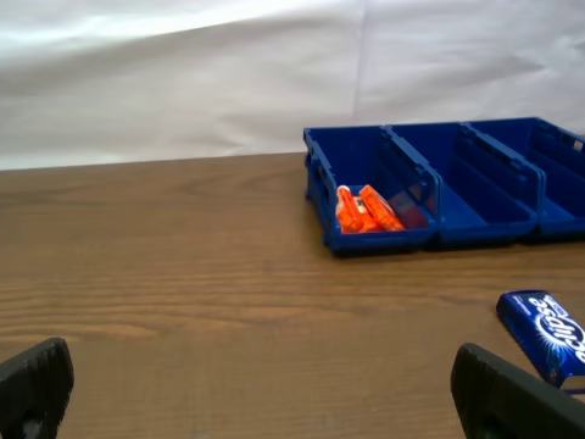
forward gap from the jaw tips along the gripper's pointing direction to the blue three-compartment tray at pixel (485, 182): 35.0 centimeters
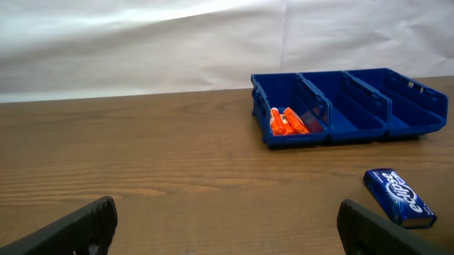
forward gap from the jaw tips along the gripper's pointing direction to the blue three-compartment tray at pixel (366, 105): 32.9 centimeters
